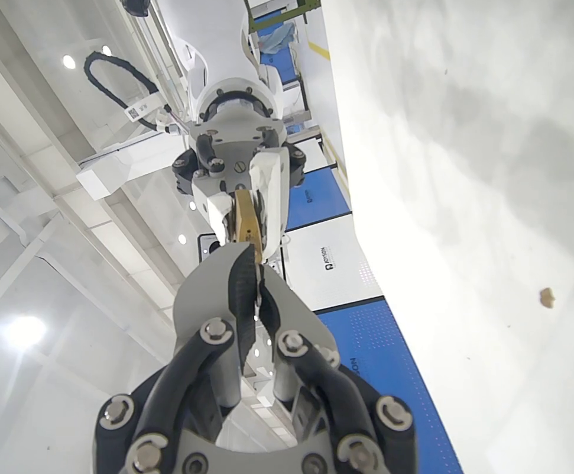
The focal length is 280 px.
distance from camera to the padlock at (246,222)? [m]
0.155
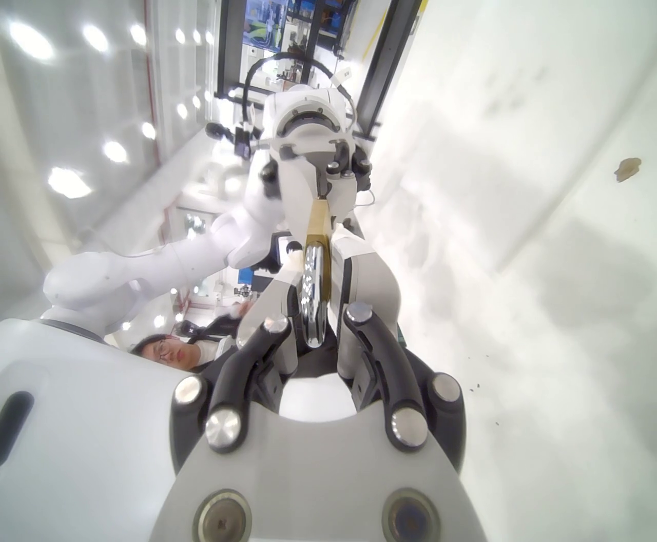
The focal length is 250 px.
distance from camera to pixel (152,36)? [m]
3.735
